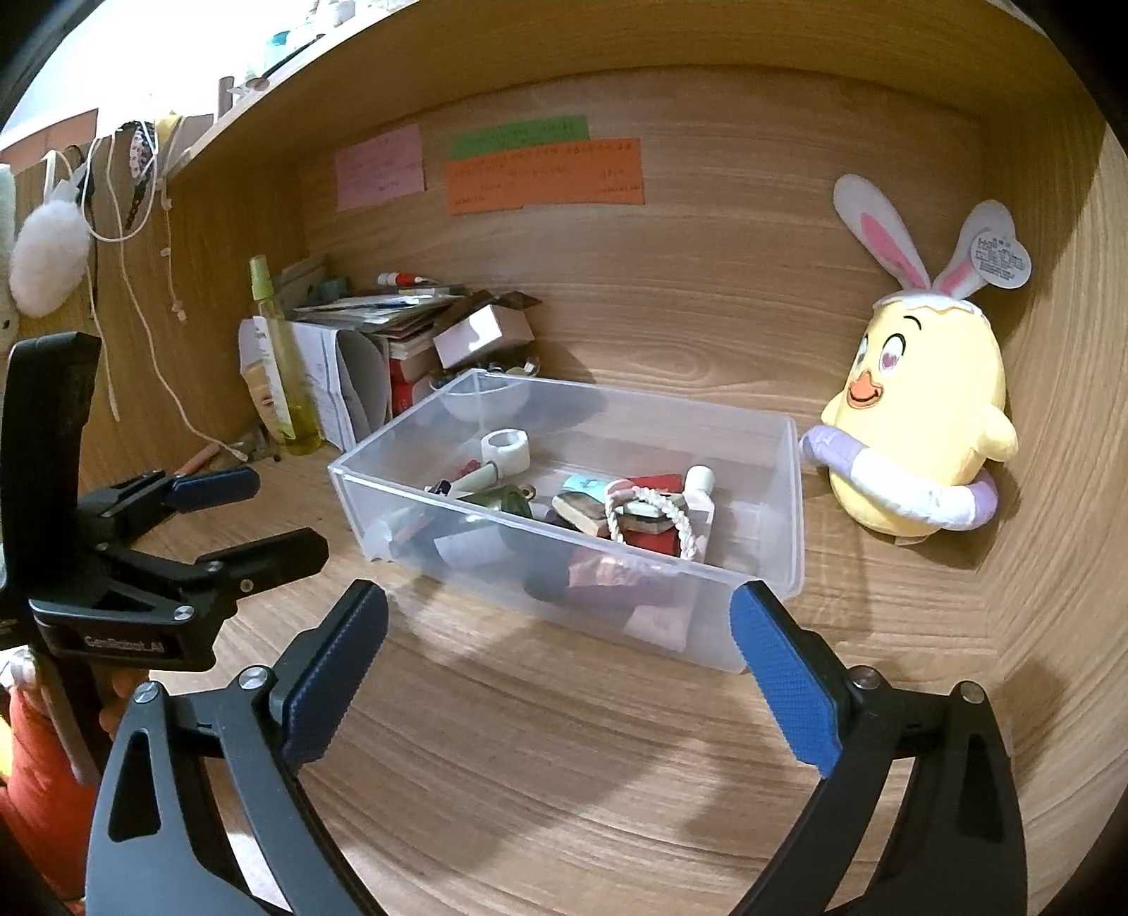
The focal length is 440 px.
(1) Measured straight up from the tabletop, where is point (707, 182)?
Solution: About 9.2 inches
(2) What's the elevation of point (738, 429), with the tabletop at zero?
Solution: About 2.3 inches
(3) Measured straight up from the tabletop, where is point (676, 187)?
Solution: About 9.0 inches
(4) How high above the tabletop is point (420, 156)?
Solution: About 11.5 inches
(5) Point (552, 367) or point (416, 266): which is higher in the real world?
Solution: Point (416, 266)
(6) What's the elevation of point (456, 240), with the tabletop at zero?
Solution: About 7.3 inches
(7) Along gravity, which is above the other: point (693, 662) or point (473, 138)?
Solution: Point (473, 138)
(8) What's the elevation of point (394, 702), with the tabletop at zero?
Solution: About 0.0 inches
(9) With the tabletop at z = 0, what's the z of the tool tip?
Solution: About 3.9 inches
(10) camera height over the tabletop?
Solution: About 7.8 inches
